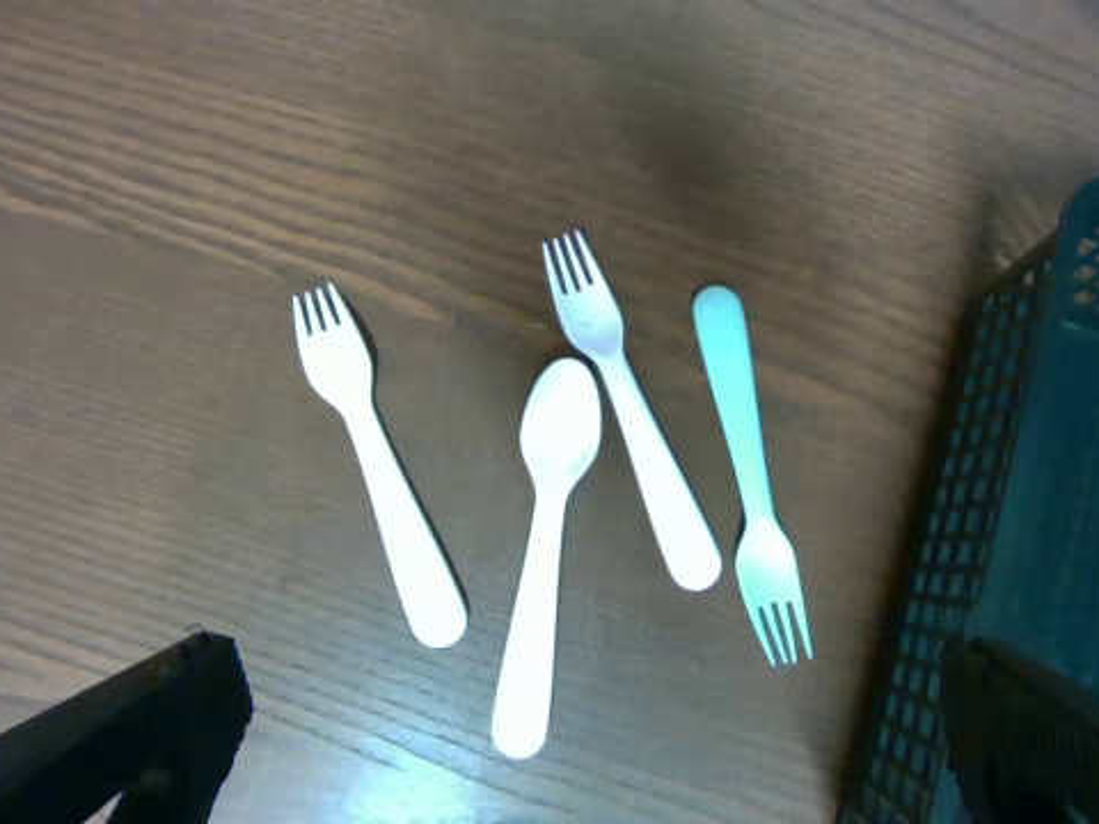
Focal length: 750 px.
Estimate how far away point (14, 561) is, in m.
0.293
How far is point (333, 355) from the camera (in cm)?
31.3
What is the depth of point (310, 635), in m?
0.297
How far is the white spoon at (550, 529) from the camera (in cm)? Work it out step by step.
Physical size ~ 16.1 cm
Endpoints: (529, 755), (567, 358)
Size in the image = sqrt((567 - 529)**2 + (755 - 358)**2) = 399 px
Distance from the camera = focal length * physical size / size in the image = 750 * 16.1 / 399 = 30.3 cm
